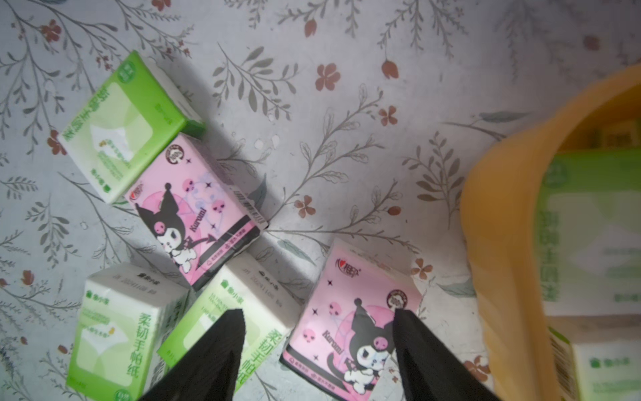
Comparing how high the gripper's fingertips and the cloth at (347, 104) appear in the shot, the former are lower.
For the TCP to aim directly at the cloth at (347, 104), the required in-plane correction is 18 mm to the right and 73 mm up.
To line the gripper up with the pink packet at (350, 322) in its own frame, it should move 17 mm to the right and 26 mm down.
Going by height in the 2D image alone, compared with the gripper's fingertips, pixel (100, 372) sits lower.
